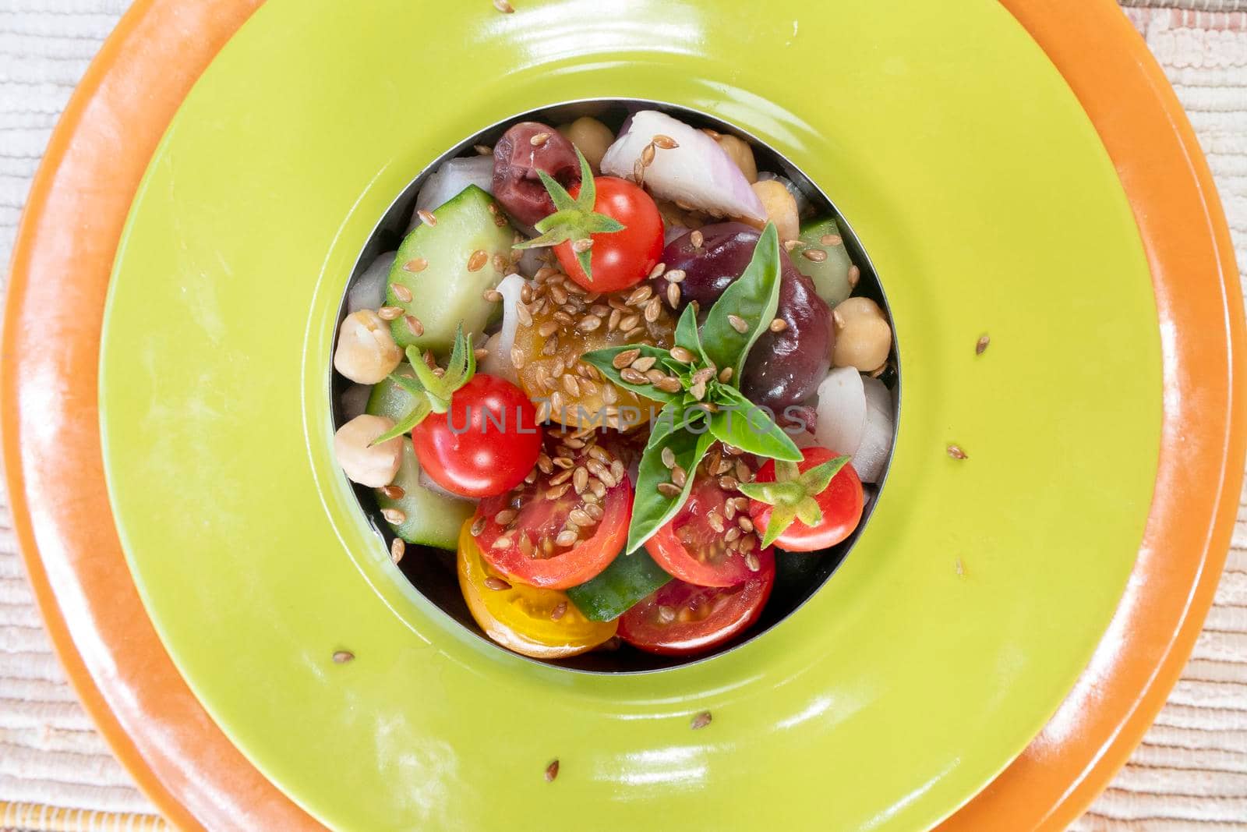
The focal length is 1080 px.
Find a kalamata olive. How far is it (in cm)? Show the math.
Location: (798, 309)
Edge pixels: (691, 232), (816, 389)
Size in pixels = √((816 − 691)² + (389 − 232)²) = 201 px
True size ≈ 3.6 cm
Distance from the camera = focal length × true size ÷ size in pixels = 1080 × 3.6 ÷ 201 = 19.3 cm
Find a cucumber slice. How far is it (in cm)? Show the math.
Location: (415, 495)
Edge pixels: (383, 380), (439, 548)
Size in pixels = √((439 − 383)² + (548 − 380)²) = 177 px
True size ≈ 3.3 cm
Distance from the camera = focal length × true size ÷ size in pixels = 1080 × 3.3 ÷ 177 = 20.1 cm
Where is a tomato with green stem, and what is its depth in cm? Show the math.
Location: (467, 424)
Edge pixels: (407, 348), (519, 482)
Size in pixels = √((519 − 407)² + (482 − 348)²) = 175 px
True size ≈ 3.0 cm
Distance from the camera = focal length × true size ÷ size in pixels = 1080 × 3.0 ÷ 175 = 18.5 cm
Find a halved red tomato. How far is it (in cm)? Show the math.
Location: (559, 517)
Edge pixels: (494, 568), (623, 465)
Size in pixels = √((623 − 494)² + (568 − 465)²) = 165 px
True size ≈ 3.0 cm
Distance from the camera = focal length × true size ÷ size in pixels = 1080 × 3.0 ÷ 165 = 19.6 cm
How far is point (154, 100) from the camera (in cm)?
20.8
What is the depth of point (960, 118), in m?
0.194
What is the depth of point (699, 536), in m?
0.197
